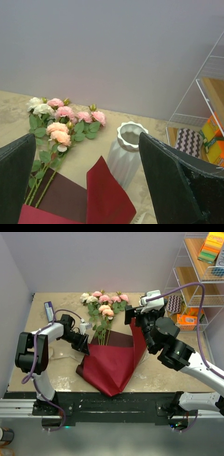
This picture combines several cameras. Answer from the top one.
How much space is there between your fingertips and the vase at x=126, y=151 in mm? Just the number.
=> 265
